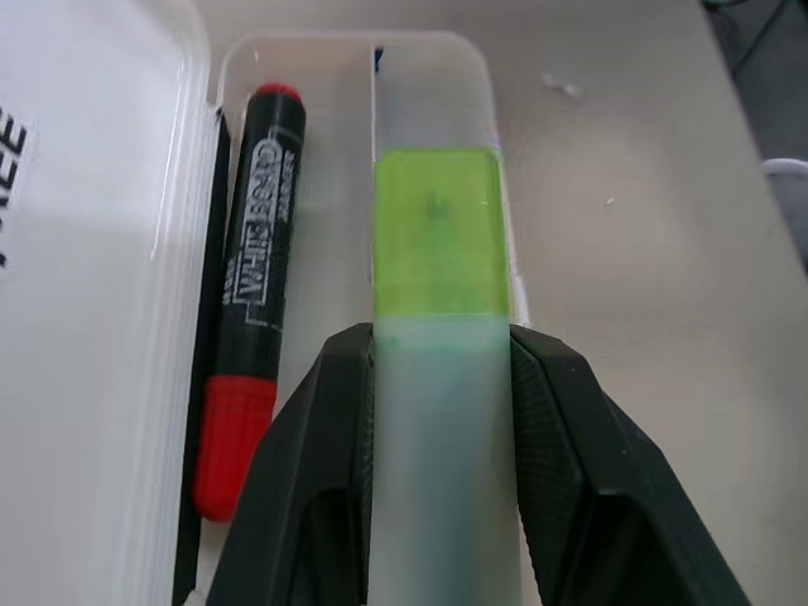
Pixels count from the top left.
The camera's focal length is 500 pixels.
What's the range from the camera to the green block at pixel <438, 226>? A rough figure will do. 0.09 meters
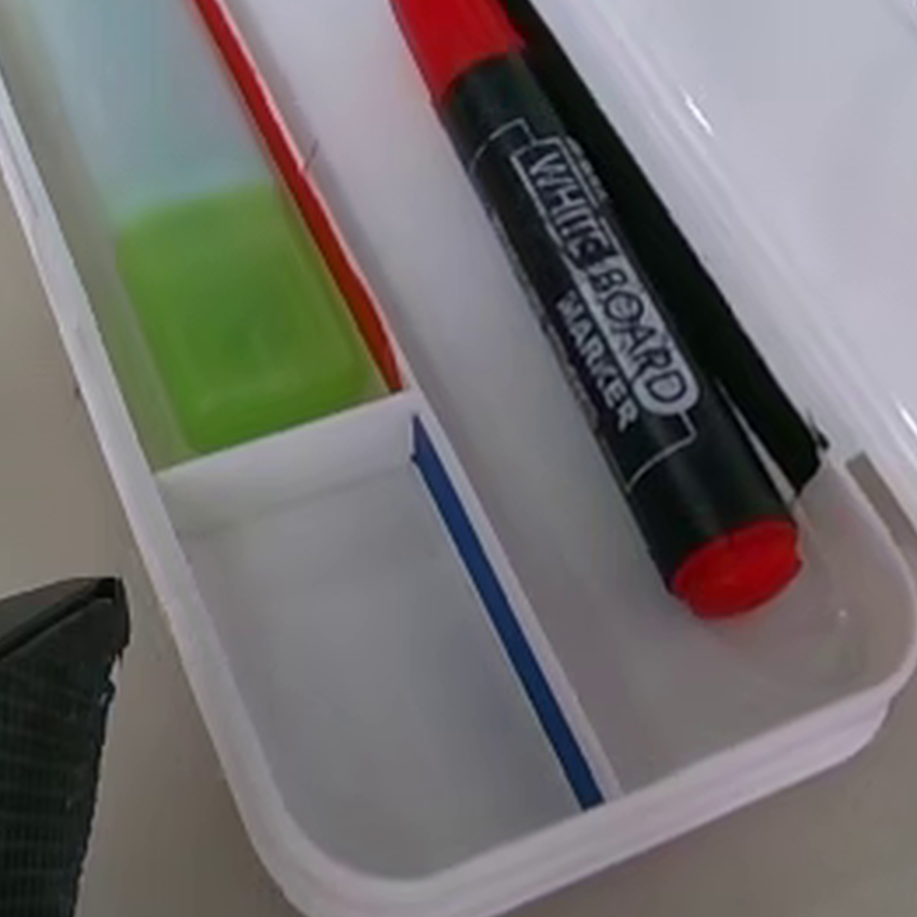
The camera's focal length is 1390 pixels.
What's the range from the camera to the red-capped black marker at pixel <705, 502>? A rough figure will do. 0.16 meters
